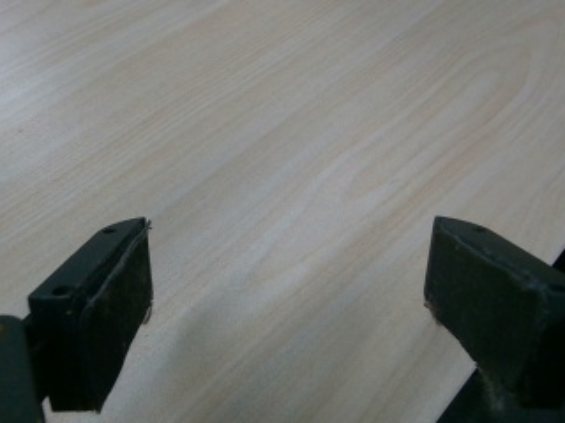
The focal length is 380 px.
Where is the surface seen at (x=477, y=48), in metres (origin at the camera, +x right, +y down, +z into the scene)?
(0.095, -0.080, 0.193)

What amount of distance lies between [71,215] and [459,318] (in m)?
0.128

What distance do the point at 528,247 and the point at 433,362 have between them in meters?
0.057

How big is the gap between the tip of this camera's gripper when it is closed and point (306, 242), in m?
0.023

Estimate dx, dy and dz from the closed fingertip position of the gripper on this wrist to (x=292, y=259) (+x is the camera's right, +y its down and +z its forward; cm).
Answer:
(0.0, 0.9, 1.8)

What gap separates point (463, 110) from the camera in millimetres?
172

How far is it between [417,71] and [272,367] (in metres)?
0.147

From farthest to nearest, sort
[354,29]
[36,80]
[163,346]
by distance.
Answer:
[354,29]
[36,80]
[163,346]

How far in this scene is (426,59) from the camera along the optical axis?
0.188m

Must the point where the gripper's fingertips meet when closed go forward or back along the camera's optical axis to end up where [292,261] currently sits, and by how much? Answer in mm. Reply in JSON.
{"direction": "forward", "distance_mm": 18}

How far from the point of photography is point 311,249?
0.135 m

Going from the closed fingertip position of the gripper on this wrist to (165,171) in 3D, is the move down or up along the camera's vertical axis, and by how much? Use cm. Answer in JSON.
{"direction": "up", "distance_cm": 2.3}

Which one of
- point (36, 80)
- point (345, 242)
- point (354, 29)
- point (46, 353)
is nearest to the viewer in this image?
point (46, 353)

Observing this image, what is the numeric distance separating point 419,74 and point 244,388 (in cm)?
15.5

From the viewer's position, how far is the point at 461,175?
0.154 metres

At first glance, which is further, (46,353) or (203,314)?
(203,314)

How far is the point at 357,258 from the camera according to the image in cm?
13.4

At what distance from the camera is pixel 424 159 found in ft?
0.515

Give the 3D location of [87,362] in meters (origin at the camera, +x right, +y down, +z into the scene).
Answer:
(-0.033, 0.025, 0.062)

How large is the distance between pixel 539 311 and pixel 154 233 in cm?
11.2

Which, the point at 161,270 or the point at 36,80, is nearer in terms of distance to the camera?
the point at 161,270

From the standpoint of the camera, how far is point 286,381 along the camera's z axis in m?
0.113

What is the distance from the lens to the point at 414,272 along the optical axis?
132 mm

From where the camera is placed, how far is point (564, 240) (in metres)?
0.142

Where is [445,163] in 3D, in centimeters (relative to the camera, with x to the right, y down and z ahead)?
(6.5, -1.9, 15.7)

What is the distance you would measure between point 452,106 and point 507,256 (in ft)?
0.378

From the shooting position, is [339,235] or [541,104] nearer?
[339,235]
